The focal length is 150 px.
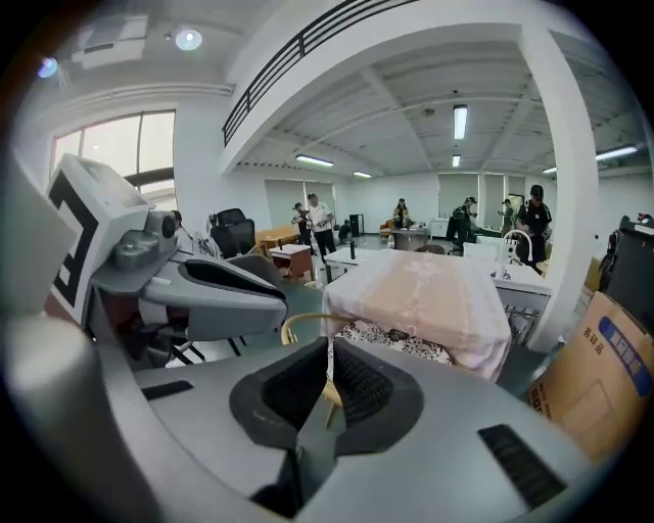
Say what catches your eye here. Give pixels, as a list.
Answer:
- window [112,153]

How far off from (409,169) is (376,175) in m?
1.200

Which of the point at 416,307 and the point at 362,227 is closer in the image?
the point at 416,307

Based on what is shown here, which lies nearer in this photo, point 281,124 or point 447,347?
point 447,347

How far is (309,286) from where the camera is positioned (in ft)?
6.979

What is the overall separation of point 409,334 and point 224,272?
0.475 meters

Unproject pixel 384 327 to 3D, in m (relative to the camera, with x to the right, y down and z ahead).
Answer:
(0.175, 0.208, 0.452)

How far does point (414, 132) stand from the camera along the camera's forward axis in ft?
7.385

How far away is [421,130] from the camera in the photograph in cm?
224.6

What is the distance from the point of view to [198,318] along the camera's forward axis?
68 mm

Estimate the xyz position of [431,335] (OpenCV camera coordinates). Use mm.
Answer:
(278, 201, 352)

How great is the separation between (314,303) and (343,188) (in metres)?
5.245

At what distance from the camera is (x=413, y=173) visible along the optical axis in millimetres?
4673

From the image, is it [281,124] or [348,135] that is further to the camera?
[348,135]

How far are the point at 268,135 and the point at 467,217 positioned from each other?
173.10 inches

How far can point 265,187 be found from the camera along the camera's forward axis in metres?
3.920

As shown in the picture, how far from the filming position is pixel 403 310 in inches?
16.60

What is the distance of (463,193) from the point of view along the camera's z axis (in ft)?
13.012
